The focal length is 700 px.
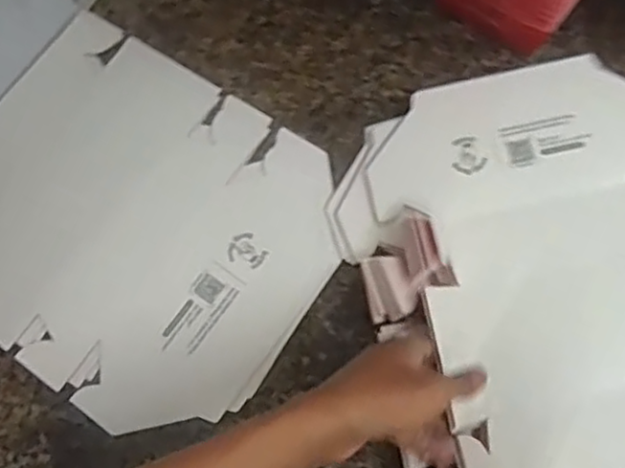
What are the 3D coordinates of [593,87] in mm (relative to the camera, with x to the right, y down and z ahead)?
(249, -130, 625)

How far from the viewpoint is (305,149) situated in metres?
0.647

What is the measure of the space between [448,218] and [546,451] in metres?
0.203

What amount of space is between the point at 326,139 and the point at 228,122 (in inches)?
3.70

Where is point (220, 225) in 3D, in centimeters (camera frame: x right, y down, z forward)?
(-8.2, -0.8, 62.3)

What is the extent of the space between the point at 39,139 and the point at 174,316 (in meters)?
0.216

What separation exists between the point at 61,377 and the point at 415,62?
430 mm

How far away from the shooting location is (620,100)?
24.51 inches

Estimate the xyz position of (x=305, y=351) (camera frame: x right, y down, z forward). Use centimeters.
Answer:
(-0.6, 10.0, 60.0)

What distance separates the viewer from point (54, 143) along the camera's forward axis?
0.651m

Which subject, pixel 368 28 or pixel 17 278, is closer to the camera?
pixel 17 278

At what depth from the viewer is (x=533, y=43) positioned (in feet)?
2.125

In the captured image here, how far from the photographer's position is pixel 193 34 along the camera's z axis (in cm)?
67.9

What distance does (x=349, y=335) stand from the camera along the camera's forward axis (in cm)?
60.5

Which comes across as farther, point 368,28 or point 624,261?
point 368,28

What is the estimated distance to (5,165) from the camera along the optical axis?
0.646 m

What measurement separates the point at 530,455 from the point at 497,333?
0.096 m

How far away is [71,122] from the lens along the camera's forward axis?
0.656m

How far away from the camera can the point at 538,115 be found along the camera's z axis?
627mm

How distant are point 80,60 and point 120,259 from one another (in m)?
0.200
